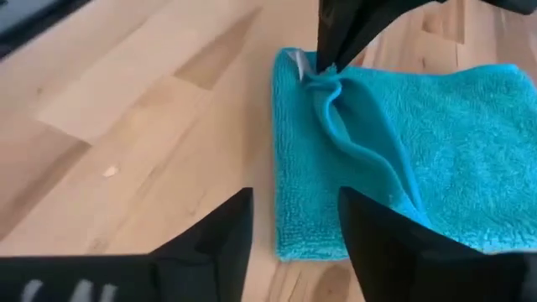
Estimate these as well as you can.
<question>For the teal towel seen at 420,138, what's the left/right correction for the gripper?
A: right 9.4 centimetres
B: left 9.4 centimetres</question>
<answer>A</answer>
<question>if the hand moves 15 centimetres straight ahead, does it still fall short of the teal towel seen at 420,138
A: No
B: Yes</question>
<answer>A</answer>
